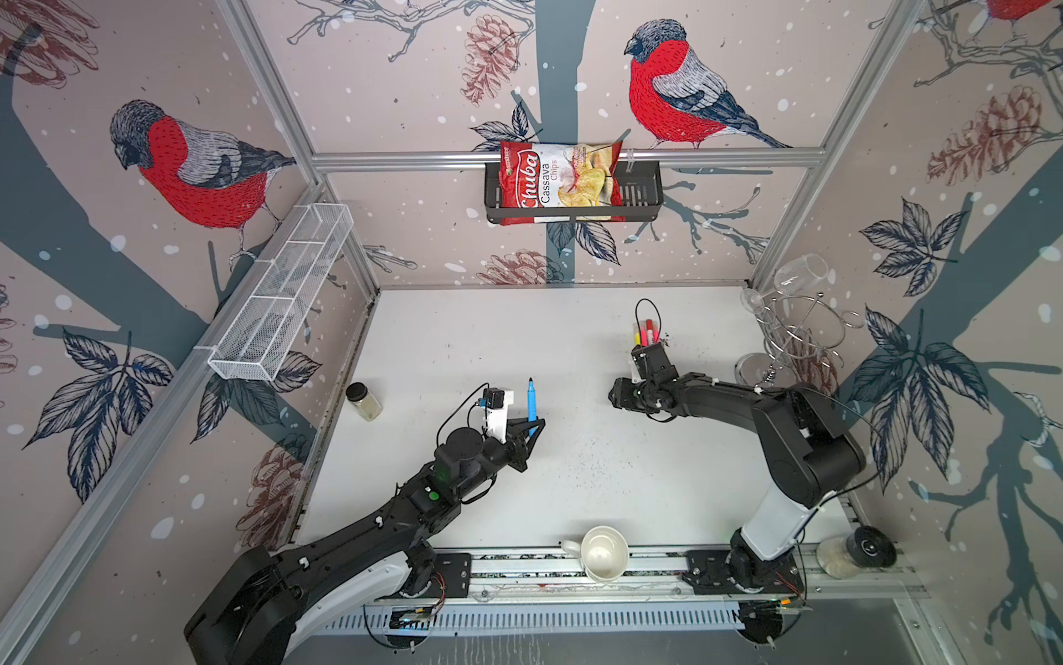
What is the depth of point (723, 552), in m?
0.763
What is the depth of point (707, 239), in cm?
116.2
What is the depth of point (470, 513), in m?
0.831
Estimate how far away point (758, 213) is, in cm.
108.4
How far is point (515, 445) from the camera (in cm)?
67.8
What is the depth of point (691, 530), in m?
0.802
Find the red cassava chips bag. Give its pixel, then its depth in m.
(539, 182), 0.899 m
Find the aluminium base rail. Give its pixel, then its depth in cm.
(482, 592), 72.8 cm
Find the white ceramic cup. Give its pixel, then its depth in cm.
(603, 549), 76.8 cm
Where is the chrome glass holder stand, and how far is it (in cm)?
(804, 332), 103.2 cm
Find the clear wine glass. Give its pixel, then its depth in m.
(812, 267), 0.822 m
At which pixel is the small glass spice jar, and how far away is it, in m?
(360, 396), 0.884 m
